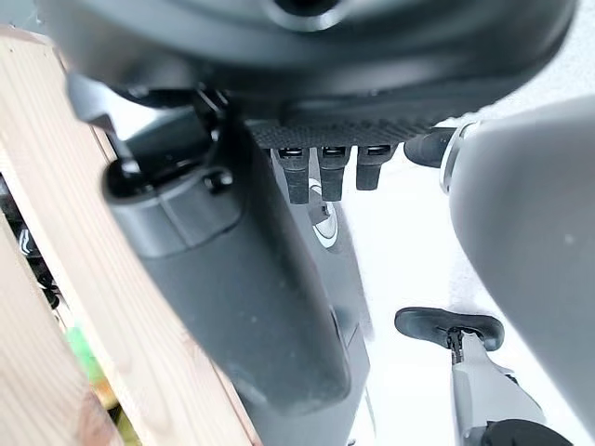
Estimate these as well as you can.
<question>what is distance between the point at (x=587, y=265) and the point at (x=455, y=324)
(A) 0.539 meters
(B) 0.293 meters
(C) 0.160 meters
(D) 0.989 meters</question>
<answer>(A) 0.539 meters</answer>
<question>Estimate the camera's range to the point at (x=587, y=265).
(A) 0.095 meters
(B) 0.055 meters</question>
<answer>(A) 0.095 meters</answer>
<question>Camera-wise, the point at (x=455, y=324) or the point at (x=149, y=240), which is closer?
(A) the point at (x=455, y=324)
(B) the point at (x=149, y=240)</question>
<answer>(B) the point at (x=149, y=240)</answer>
